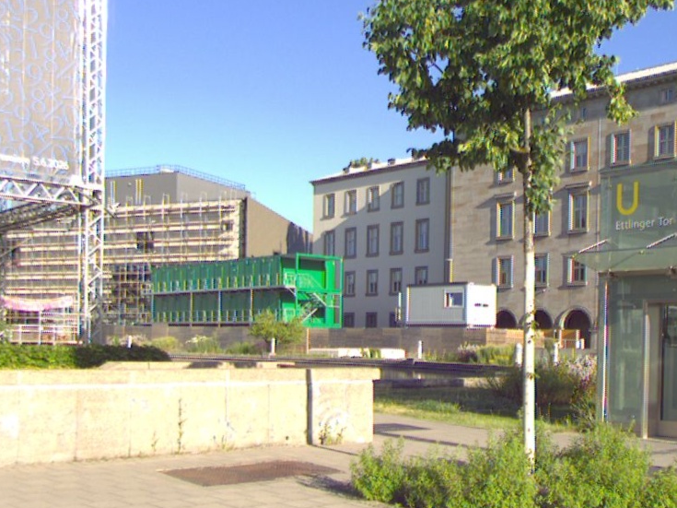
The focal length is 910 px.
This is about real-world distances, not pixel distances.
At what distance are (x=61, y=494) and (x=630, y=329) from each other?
10170 mm

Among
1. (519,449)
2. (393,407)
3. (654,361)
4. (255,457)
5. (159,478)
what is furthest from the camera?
(393,407)

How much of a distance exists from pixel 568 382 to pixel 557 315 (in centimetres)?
5208

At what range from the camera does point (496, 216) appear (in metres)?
75.4

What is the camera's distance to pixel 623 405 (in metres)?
14.7

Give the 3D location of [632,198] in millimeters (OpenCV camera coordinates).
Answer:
(4794, -850, 14925)

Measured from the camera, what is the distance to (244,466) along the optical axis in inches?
355

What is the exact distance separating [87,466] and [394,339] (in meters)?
57.1

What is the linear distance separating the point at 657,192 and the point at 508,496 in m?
8.87

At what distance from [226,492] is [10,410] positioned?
105 inches

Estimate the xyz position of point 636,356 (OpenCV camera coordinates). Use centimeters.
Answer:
(483, 158, 1456)

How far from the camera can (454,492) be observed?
714 cm

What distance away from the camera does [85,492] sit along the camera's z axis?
24.6ft

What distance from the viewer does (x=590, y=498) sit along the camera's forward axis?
7267mm

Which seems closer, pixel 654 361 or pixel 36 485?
pixel 36 485

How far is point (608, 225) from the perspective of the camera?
15183 millimetres

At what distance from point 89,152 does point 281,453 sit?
9.37 meters

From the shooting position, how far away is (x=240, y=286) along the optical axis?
260ft

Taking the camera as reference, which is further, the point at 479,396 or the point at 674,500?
the point at 479,396

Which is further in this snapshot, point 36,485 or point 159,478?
point 159,478

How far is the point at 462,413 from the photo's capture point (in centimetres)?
1627

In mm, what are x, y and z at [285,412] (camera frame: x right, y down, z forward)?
(-642, 1885, 11157)

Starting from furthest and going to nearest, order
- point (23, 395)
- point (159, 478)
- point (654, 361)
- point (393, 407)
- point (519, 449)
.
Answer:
point (393, 407) > point (654, 361) > point (23, 395) > point (159, 478) > point (519, 449)
